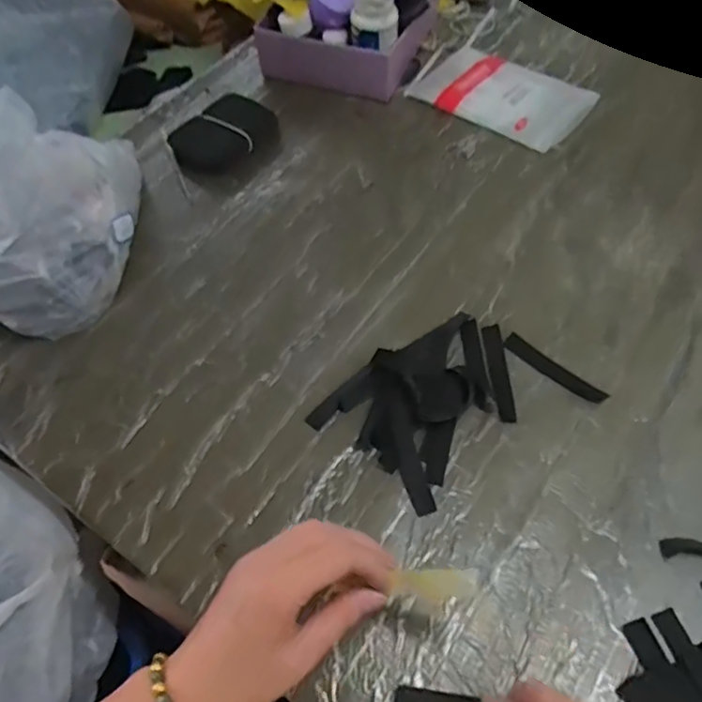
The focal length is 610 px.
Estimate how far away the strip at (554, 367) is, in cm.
49.3
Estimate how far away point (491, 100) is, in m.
0.687
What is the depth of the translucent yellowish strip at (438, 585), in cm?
35.6
